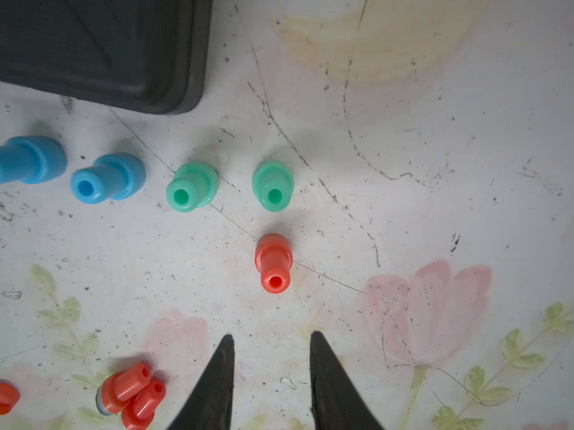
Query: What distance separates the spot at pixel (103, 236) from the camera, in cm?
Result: 16 cm from the camera.
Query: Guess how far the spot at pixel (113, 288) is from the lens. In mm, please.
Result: Roughly 176 mm.
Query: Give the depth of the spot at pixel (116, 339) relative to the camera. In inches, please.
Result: Somewhere near 7 in.
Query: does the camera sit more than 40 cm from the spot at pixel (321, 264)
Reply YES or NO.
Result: NO
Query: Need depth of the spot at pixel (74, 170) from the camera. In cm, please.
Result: I'd estimate 15 cm.
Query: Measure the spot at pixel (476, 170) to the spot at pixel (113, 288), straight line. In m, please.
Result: About 0.27 m apart.
